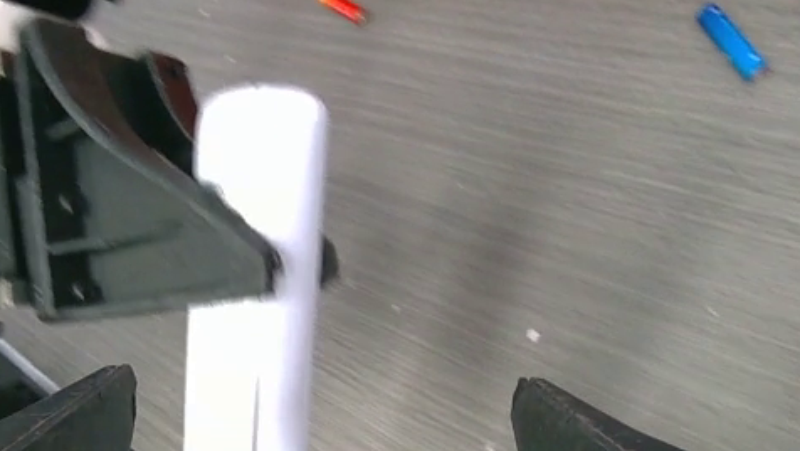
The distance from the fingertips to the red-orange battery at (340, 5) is 13.8 in.
